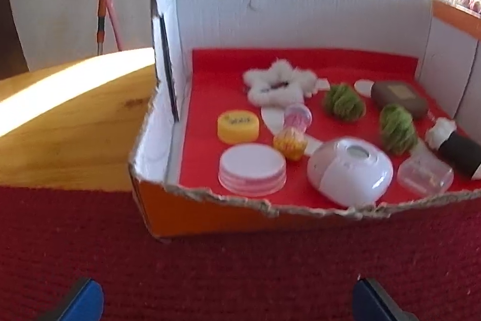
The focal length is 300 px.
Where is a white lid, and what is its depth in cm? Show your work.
Location: (252, 167)
Edge pixels: (219, 170), (285, 170)
Size in the image = 285 - 219 = 66 px
True size ≈ 3.8 cm
Depth = focal length * true size / size in the image = 300 * 3.8 / 66 = 17.3 cm
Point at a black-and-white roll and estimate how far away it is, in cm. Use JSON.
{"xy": [465, 152], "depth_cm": 16.7}
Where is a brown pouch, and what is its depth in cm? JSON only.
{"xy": [398, 96], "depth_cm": 22.9}
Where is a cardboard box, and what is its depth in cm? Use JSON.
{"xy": [206, 219], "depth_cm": 13.5}
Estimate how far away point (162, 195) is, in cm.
12.7
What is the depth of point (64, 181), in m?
0.202
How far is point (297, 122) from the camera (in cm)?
20.2
